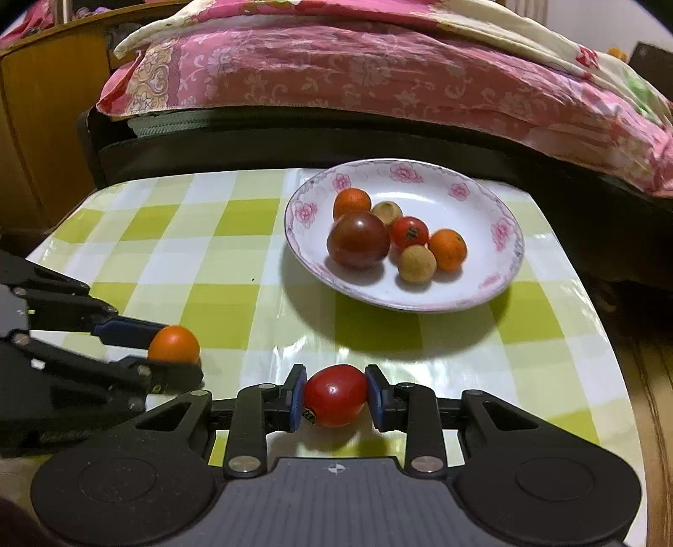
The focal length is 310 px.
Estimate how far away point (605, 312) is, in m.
0.547
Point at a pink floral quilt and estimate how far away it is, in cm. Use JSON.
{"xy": [358, 76], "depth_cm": 26.1}
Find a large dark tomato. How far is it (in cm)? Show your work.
Pixel: (359, 240)
Edges: (327, 240), (389, 240)
Apparent size = 389 - 327 = 62 px
Actual size ≈ 4.2 cm
Depth = focal length × actual size / apparent size = 310 × 4.2 / 62 = 21.0 cm
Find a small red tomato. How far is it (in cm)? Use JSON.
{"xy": [335, 396], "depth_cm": 12.3}
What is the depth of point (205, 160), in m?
0.332
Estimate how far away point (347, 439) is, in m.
0.153
